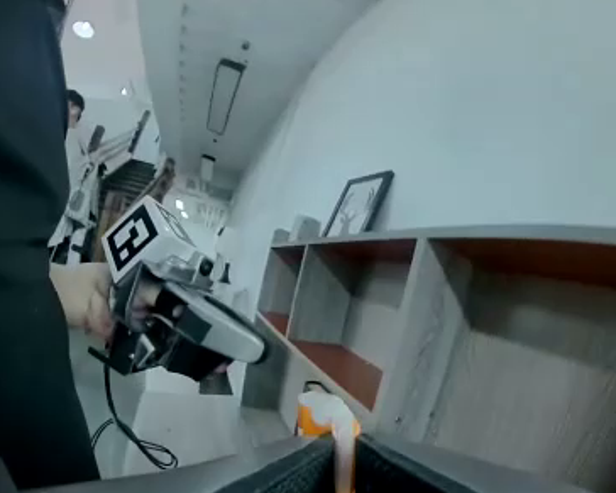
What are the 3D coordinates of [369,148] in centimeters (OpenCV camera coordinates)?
(17.2, -29.1, 74.0)

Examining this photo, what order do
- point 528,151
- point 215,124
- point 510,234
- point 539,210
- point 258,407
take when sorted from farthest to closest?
point 215,124, point 258,407, point 528,151, point 539,210, point 510,234

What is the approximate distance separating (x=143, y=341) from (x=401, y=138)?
0.649 metres

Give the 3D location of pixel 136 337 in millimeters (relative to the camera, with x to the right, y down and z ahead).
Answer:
(-168, 78, 217)

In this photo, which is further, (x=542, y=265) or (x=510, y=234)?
(x=542, y=265)

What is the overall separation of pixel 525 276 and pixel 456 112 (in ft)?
1.234

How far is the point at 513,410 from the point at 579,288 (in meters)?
0.159

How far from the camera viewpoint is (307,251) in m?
0.529

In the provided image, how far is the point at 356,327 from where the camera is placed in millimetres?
527

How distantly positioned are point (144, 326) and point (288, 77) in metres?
2.775

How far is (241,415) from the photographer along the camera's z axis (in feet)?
2.118

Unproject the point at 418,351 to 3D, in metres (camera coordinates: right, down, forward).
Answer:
(0.121, 0.112, 0.246)

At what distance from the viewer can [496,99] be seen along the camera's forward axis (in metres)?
0.372

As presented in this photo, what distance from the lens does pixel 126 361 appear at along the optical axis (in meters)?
0.211

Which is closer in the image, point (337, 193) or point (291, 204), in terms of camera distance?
point (337, 193)

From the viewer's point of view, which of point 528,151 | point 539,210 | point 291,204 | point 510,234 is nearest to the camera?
point 510,234

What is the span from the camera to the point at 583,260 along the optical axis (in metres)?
0.134

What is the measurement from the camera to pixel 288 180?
1522mm

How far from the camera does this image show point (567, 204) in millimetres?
222

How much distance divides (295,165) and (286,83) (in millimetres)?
1543

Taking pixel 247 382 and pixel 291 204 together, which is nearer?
pixel 247 382

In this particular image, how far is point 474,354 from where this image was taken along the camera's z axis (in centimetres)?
26.6

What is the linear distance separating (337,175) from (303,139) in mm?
784
